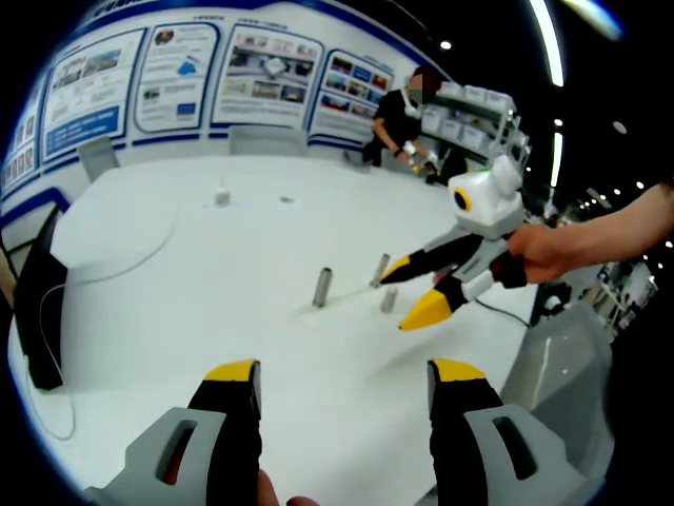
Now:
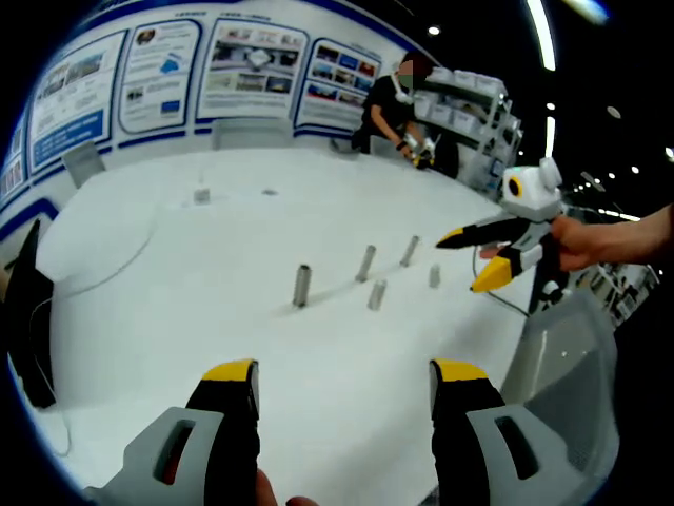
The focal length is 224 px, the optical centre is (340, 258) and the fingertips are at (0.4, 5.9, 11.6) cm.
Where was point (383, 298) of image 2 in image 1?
[394, 303]
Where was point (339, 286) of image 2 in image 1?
[355, 290]
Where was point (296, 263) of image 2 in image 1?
[318, 266]
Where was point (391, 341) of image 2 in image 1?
[400, 344]
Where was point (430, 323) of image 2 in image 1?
[437, 329]
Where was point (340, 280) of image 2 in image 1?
[356, 285]
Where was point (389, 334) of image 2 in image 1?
[398, 338]
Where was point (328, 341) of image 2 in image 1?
[344, 339]
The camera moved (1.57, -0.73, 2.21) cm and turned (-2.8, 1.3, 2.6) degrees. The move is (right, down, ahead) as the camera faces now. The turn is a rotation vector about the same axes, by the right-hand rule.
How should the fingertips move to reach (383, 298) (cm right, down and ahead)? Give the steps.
Same point in image 1: (394, 303)
Lens distortion: small
With the camera's turn undone = (394, 303) rotated by (2.8, -1.3, -2.6) degrees = (390, 289)
Disparity in y = 289 - 298 = -9 px, too small to triangulate
Estimated depth: about 30.8 cm
Right of the camera = (x - centre x) * depth / focal length = (383 - 340) * 30.8 / 224 = 5.9 cm
Down from the camera = (y - centre y) * depth / focal length = (298 - 258) * 30.8 / 224 = 5.5 cm
From the fingertips = (right, down, depth) - fingertips = (5.9, 5.5, 30.8) - (0.4, 5.9, 11.6) = (5.5, -0.4, 19.2) cm
Is that point where the fingertips would close? no
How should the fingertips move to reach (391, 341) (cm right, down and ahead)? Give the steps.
Same point in image 1: (400, 344)
Lens distortion: too large to triangulate
Estimated depth: about 25.0 cm
Right of the camera: about 6.1 cm
Down from the camera: about 9.9 cm
From the fingertips = (right, down, depth) - fingertips = (6.1, 9.9, 25.0) - (0.4, 5.9, 11.6) = (5.7, 4.0, 13.4) cm
Is that point where the fingertips would close? no
